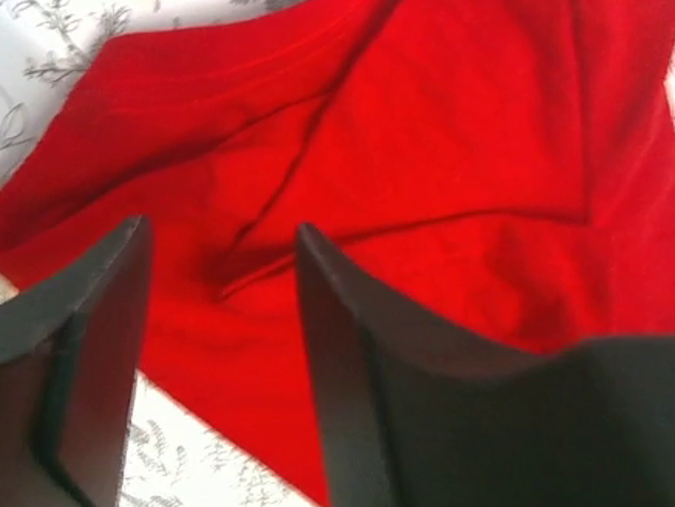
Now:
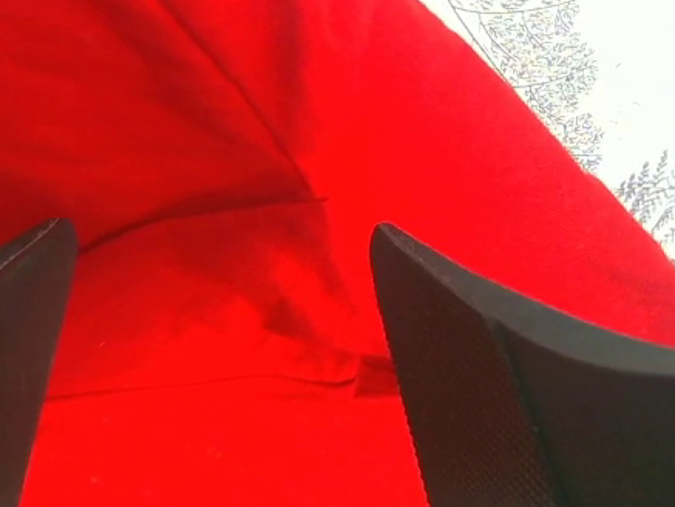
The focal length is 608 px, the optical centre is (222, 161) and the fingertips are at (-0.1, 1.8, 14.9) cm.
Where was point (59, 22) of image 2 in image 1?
[510, 57]
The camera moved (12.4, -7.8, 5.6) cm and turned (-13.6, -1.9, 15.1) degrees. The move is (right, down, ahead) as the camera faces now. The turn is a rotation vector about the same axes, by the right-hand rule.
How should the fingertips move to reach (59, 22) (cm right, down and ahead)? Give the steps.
In image 1: (510, 57)
Lens distortion: small
With the camera's turn undone = (510, 57) rotated by (13.6, 1.9, -15.1) degrees = (501, -188)
Shift in x = 501 - 59 = 442 px
Pixels from centre = 501 - 222 = 279 px
Depth = (focal length * move right - pixels from centre * move ahead) / shift = (608 * 12.4 - 279 * 5.6) / 442 = (7539.2 - 1562.4) / 442 = 5976.8 / 442 = 13.5 cm
Right of the camera = (x - centre x) * depth / focal length = (59 - 222) * 13.5 / 608 = -3.6 cm
Down from the camera = (y - centre y) * depth / focal length = (22 - 161) * 13.5 / 608 = -3.1 cm
From the fingertips = (right, down, depth) - fingertips = (-3.6, -3.1, 13.5) - (-0.1, 1.8, 14.9) = (-3.5, -4.9, -1.4) cm
Would closing now pinch that exact spot? no
